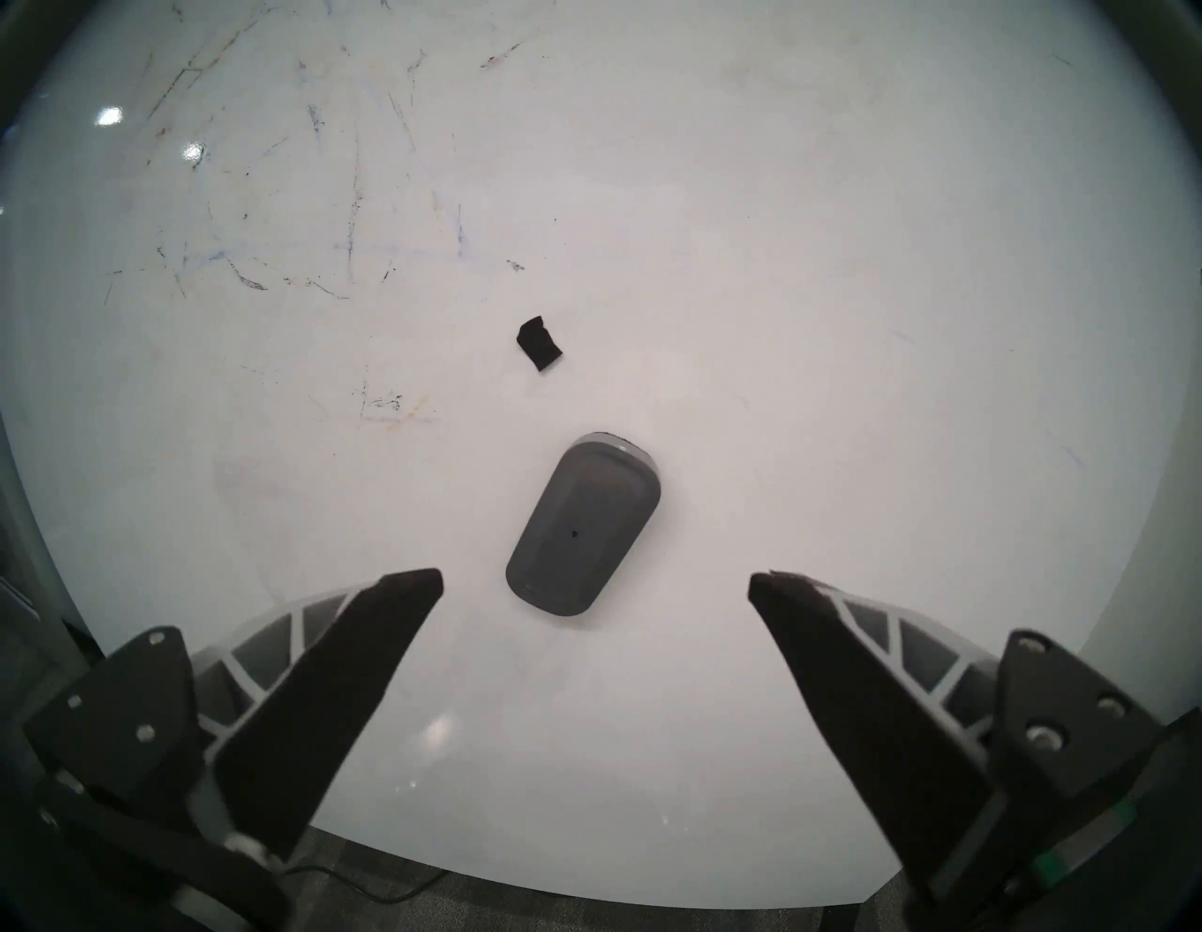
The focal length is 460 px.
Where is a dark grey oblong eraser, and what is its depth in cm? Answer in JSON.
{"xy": [598, 500], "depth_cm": 24.2}
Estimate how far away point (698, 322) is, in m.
0.225
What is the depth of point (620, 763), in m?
0.363
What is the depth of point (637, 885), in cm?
46.6
